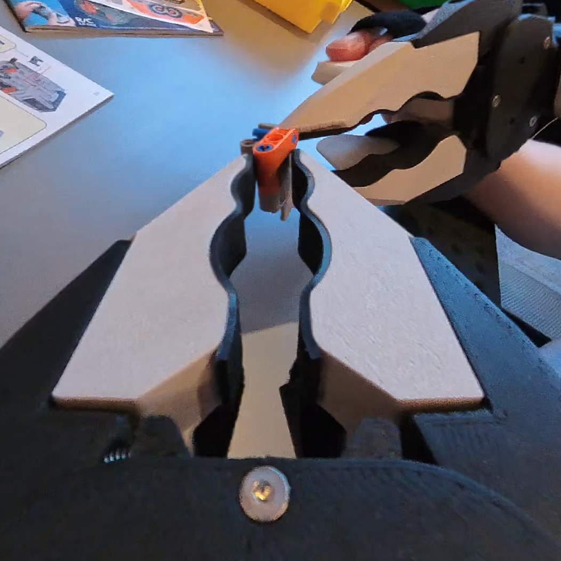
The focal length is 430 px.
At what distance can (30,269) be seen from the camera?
0.206 meters

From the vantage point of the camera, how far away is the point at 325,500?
0.056 meters

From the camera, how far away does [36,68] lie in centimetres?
26.6

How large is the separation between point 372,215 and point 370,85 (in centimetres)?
7.8

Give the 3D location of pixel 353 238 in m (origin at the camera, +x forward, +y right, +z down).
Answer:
(0.095, 0.016, -0.010)

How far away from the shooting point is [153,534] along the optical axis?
5.3cm

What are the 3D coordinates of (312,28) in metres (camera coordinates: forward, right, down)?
(0.471, 0.039, -0.308)

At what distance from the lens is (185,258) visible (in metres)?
0.091

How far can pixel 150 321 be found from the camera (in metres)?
0.079

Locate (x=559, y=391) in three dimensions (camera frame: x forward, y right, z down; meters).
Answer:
(0.070, 0.042, 0.015)

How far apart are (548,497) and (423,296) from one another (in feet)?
0.111

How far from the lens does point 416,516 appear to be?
55 millimetres

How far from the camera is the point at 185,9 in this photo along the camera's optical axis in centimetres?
38.3

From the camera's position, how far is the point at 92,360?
0.073 m
